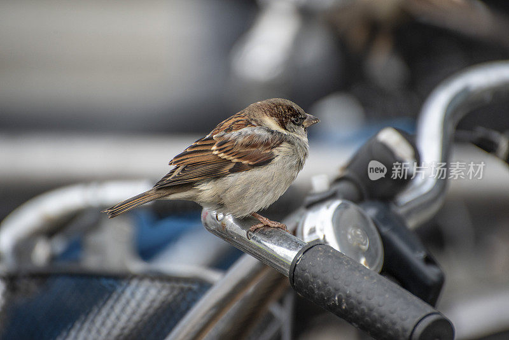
How long would a straight line from the sparrow at column 238, row 163 to the bicycle bell at column 343, row 231 be?
Options: 14.5 cm | 9.0 cm
9.0 cm
Estimate the distance between the camera and the bicycle bell.
Options: 26.3 cm | 89.7 cm | 48.6 cm | 14.3 cm
48.6 cm
Camera distance of the sparrow?
Options: 54.0 cm | 35.5 cm | 23.3 cm
54.0 cm
In three-dimensional space, how far apart are pixel column 272, row 240 and pixel column 244, row 141?
Options: 4.8 cm | 15.6 cm | 2.7 cm | 8.7 cm
8.7 cm
